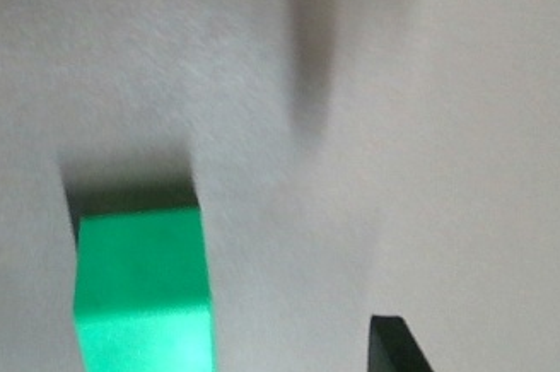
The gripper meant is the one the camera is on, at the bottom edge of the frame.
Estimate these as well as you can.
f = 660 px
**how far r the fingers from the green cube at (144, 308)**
It's 25mm.

